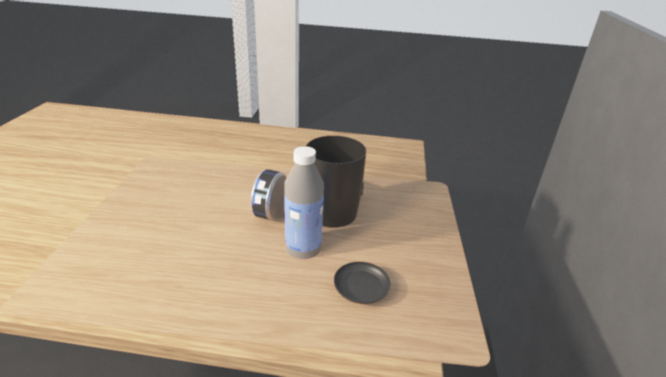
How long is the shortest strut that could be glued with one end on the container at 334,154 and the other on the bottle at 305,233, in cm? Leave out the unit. 2.9
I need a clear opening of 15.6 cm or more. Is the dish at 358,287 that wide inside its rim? No.
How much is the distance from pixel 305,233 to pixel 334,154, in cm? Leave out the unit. 18.5
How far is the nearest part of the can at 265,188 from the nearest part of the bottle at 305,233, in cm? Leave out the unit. 4.4
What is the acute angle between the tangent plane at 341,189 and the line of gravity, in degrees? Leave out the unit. 2
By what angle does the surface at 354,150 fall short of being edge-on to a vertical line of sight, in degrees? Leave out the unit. 0
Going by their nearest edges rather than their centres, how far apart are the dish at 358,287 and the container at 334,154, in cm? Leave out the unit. 10.1
